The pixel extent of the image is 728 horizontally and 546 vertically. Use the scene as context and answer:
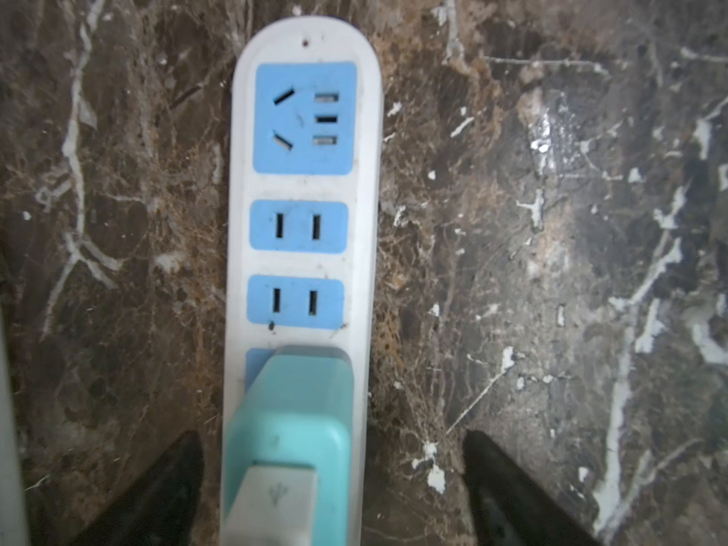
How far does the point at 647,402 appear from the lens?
0.131 metres

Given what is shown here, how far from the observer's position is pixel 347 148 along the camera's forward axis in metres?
0.099

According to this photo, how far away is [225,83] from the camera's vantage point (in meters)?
0.127

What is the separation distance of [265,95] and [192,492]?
0.380 ft

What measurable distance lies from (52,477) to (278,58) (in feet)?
0.693

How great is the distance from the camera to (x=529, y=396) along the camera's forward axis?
0.131 meters

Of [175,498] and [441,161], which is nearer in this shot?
[175,498]

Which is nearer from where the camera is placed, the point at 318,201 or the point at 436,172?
the point at 318,201

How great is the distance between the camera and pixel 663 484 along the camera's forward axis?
13.2 cm

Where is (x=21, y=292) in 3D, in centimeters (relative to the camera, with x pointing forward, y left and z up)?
(13.4, 16.9, -0.9)

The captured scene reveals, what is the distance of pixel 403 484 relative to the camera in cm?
13.4

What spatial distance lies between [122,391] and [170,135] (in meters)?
0.115

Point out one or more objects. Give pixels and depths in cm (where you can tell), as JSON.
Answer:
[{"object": "teal plug", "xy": [293, 416]}, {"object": "small white power strip", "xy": [303, 189], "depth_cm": 10.0}]

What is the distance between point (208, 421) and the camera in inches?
5.31

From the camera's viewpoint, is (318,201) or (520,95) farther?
(520,95)

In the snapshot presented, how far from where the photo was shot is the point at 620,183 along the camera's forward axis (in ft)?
0.415

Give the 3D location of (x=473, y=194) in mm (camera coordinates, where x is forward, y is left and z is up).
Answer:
(127, -43, 30)

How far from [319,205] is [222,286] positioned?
64 mm
